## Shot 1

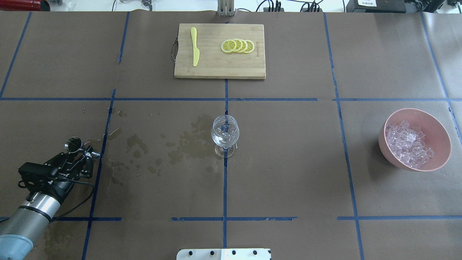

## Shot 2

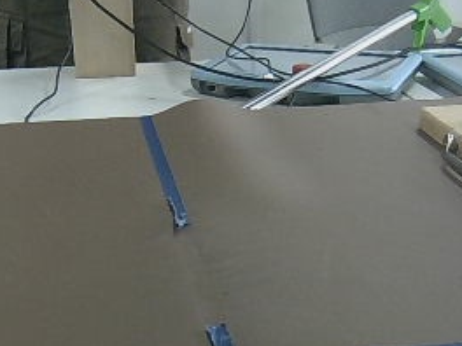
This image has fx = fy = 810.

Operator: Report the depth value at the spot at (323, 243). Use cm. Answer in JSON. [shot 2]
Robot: {"result_cm": 46.1}
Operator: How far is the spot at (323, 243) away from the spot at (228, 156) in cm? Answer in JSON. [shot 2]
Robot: {"result_cm": 16.3}
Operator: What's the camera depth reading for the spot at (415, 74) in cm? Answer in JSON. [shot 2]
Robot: {"result_cm": 123.1}
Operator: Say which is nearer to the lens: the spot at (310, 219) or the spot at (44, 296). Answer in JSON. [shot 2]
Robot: {"result": "spot at (44, 296)"}
